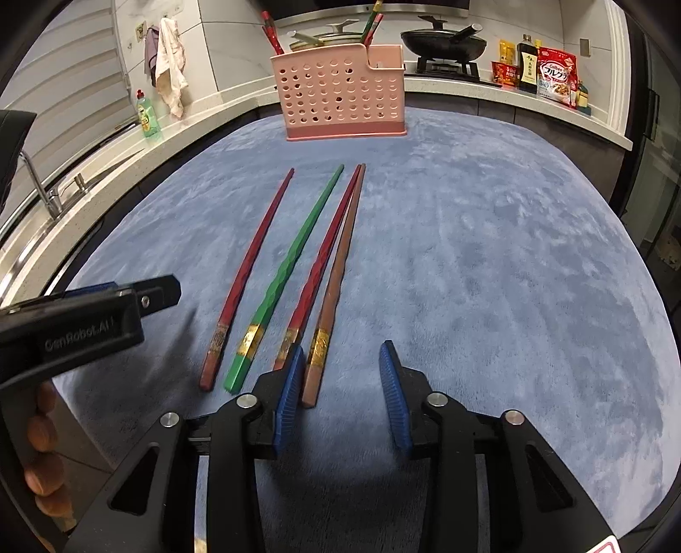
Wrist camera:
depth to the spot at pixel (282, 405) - 79 mm
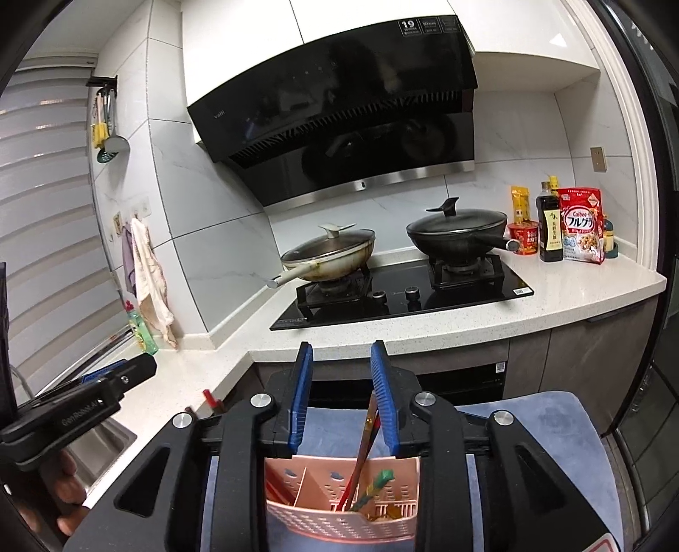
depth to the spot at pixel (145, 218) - 629 mm
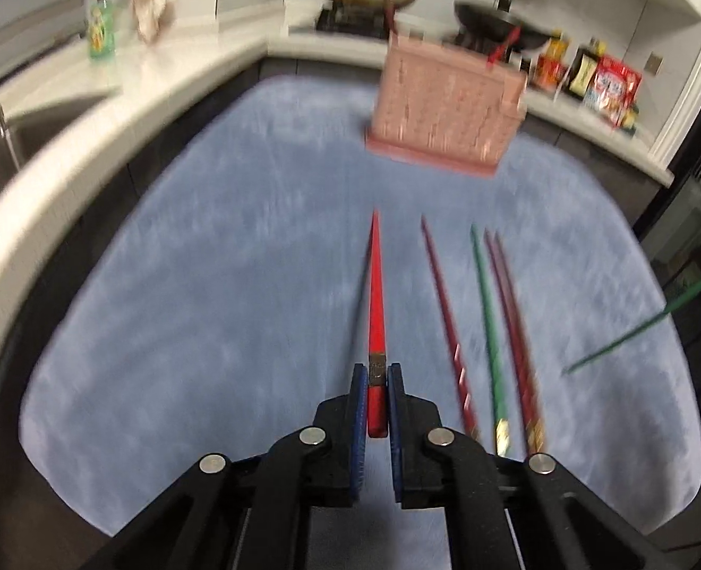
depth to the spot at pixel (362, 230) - 290 mm
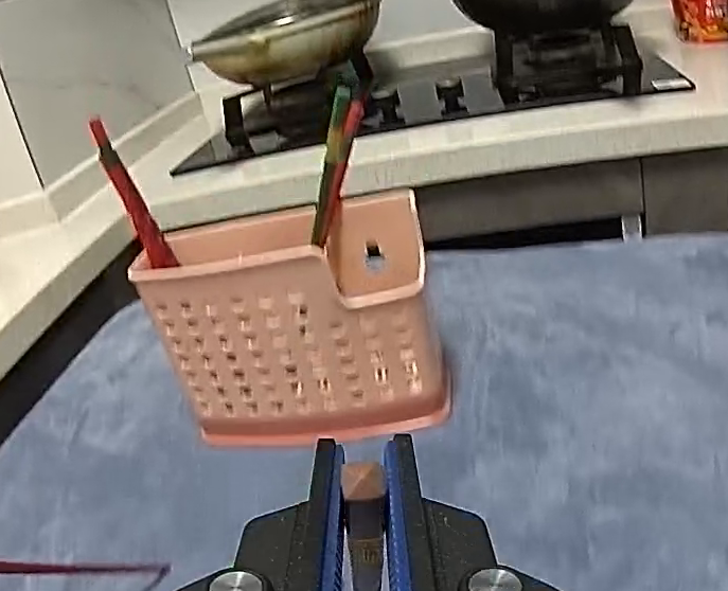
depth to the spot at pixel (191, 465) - 455 mm
